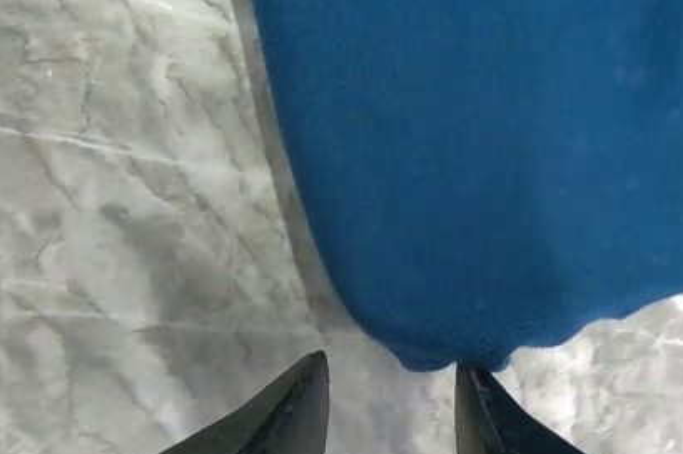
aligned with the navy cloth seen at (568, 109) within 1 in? no
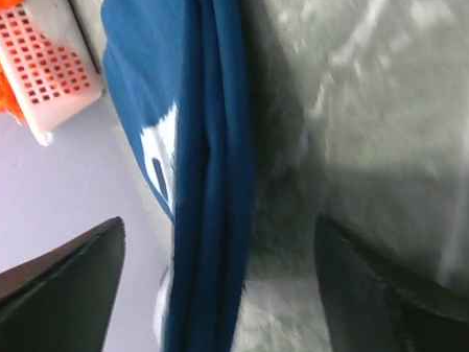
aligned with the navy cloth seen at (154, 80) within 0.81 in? no
